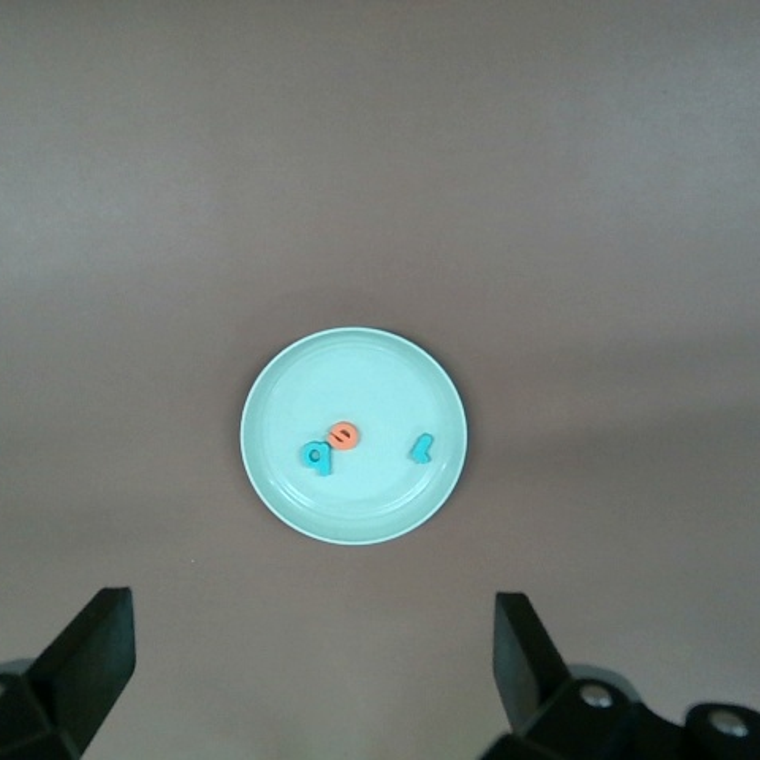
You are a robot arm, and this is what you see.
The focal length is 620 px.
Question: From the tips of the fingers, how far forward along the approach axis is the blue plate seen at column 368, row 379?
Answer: 39 centimeters.

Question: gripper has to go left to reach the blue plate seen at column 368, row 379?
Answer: No.

